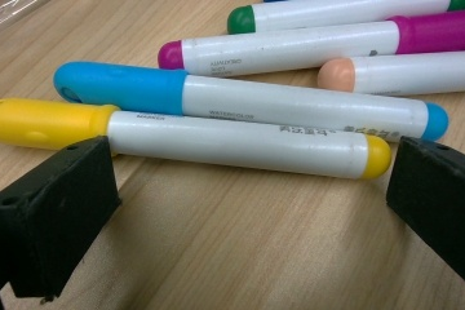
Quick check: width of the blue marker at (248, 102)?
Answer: 1.3 centimetres
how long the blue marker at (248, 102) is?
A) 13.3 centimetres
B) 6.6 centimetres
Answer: A
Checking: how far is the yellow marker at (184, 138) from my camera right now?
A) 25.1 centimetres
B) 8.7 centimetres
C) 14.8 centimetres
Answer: B
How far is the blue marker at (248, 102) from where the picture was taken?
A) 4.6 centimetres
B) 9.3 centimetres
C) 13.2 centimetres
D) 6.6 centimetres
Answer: B
